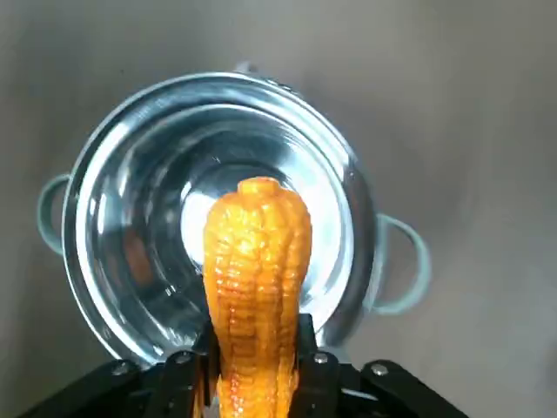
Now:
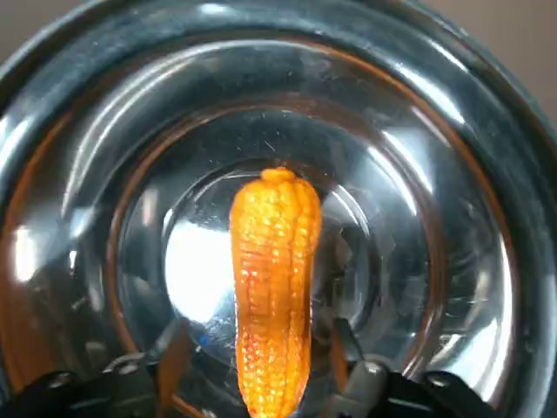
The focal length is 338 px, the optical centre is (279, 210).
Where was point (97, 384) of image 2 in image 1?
on the gripper
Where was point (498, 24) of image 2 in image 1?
[420, 80]
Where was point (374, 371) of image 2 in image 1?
on the gripper
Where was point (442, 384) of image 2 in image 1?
on the gripper
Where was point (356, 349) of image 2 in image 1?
on the gripper
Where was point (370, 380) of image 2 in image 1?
on the gripper
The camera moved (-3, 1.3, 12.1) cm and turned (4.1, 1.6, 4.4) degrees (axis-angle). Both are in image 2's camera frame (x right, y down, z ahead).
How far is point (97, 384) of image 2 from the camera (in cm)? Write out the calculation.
In image 1: it moves with the camera, so can't triangulate
Depth ≈ 10.4 cm
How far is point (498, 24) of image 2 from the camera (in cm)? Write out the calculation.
In image 1: (420, 80)
Lens distortion: small
With the camera's turn undone = (420, 80) rotated by (-4.1, -1.6, -4.4) degrees = (397, 99)
Shift in x = 397 − 498 = -101 px
Pixels from centre = 397 − 279 = 118 px
Depth = (focal length × move right − pixels from centre × move ahead) / shift = (338 × (-3) − 118 × 12.1) / (-101) = (-1014 − 1427.8) / (-101) = -2441.8 / (-101) = 24.2 cm
